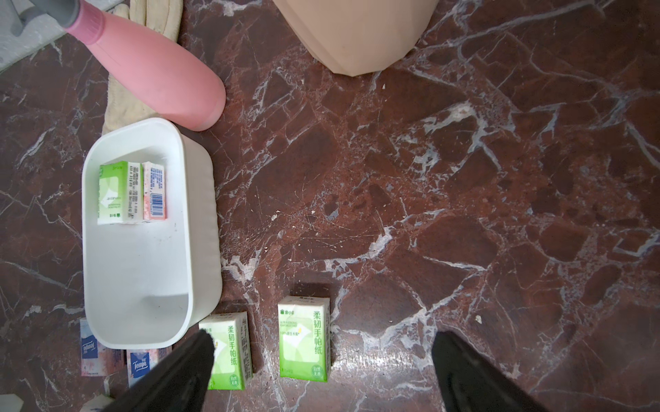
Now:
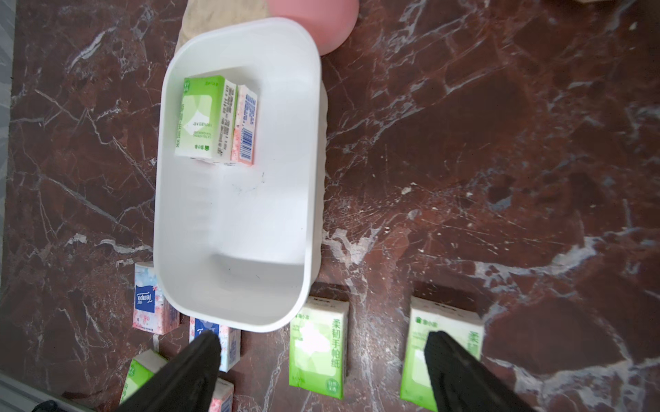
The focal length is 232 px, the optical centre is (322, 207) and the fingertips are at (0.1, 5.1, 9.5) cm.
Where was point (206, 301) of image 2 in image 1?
[132, 335]
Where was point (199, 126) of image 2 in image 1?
[111, 200]
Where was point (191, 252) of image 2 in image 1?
[125, 298]
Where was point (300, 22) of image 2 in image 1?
[169, 119]
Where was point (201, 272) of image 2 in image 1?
[135, 313]
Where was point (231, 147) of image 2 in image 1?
[142, 210]
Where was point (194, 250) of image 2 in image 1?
[128, 296]
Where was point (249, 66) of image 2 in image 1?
[152, 146]
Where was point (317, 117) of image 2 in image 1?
[185, 182]
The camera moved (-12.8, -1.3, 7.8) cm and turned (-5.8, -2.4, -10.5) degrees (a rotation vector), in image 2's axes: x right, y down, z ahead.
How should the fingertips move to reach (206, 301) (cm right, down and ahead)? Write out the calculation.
Match in image 1: (132, 335)
Lens distortion: small
With the camera's turn undone = (132, 335) rotated by (5.8, 2.4, 10.5) degrees = (138, 270)
Parallax in x = 138 - 206 = -68 px
Pixels from centre = 138 - 322 = -184 px
Depth = (focal length × move right - pixels from centre × move ahead) / parallax = (232 × (-12.8) - (-184) × 7.8) / (-68) = (-2969.6 - (-1435.2)) / (-68) = -1534.4 / (-68) = 22.6 cm
Right of the camera ≈ -11.4 cm
Down from the camera ≈ 8.6 cm
Offset = (right, down, depth) - fingertips = (-11.4, 8.6, 22.6) - (0.1, 5.1, 9.5) = (-11.5, 3.5, 13.1) cm
Between the fingers? no
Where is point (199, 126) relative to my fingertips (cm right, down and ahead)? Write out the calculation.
Match in image 1: (111, 200)
Lens distortion: small
With the camera's turn undone = (111, 200) rotated by (5.8, 2.4, 10.5) degrees = (132, 140)
Parallax in x = 132 - 199 = -67 px
Pixels from centre = 132 - 322 = -190 px
Depth = (focal length × move right - pixels from centre × move ahead) / parallax = (232 × (-12.8) - (-190) × 7.8) / (-67) = (-2969.6 - (-1482)) / (-67) = -1487.6 / (-67) = 22.2 cm
Right of the camera ≈ -11.8 cm
Down from the camera ≈ -7.2 cm
Offset = (right, down, depth) - fingertips = (-11.8, -7.2, 22.2) - (0.1, 5.1, 9.5) = (-11.9, -12.3, 12.7) cm
Between the fingers? no
